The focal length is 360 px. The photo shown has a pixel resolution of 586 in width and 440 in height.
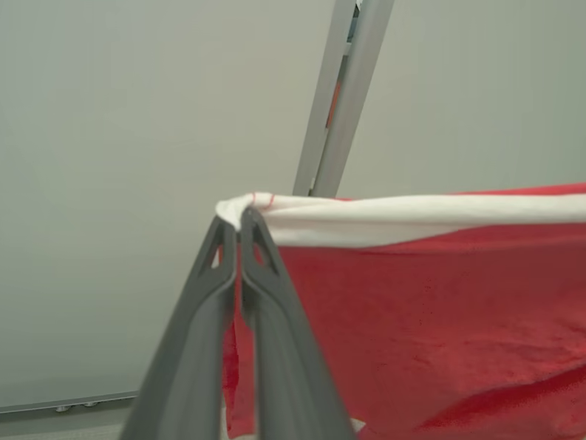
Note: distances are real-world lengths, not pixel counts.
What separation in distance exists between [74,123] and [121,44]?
11.5 cm

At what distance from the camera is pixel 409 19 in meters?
0.476

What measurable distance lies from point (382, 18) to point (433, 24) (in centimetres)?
7.4

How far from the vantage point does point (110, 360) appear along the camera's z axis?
0.626 meters

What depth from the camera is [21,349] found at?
549mm

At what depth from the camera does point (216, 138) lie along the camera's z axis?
0.476 meters

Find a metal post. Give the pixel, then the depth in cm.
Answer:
(352, 65), 48.9 cm

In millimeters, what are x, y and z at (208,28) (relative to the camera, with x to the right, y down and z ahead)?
(-97, -225, 399)

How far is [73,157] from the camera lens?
16.53 inches

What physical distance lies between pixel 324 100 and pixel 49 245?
444 mm

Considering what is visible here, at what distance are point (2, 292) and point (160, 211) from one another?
11.12 inches

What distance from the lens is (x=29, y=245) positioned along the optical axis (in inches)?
18.09

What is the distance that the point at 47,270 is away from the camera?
1.609 ft

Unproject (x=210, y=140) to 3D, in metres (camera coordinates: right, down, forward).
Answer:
(-0.110, -0.109, 0.474)

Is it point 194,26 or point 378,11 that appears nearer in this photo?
point 194,26

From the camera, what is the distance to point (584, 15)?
21.88 inches

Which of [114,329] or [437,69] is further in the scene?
[114,329]

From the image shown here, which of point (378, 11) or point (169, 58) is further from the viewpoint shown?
point (378, 11)

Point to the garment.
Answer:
[473,316]
